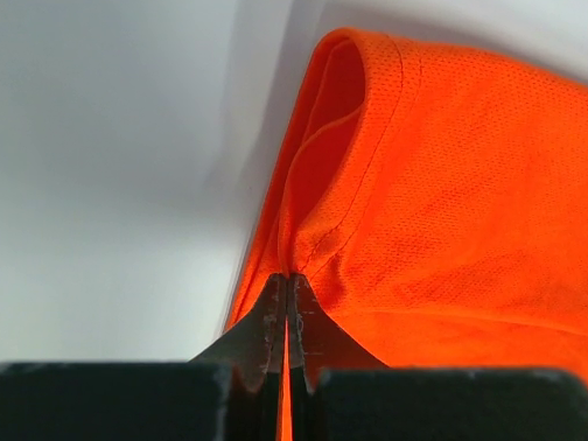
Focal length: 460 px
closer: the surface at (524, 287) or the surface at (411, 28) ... surface at (411, 28)
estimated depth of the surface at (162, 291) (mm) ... 175
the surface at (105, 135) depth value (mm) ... 138
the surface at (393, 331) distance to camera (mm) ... 208
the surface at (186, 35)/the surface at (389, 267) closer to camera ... surface at (186, 35)
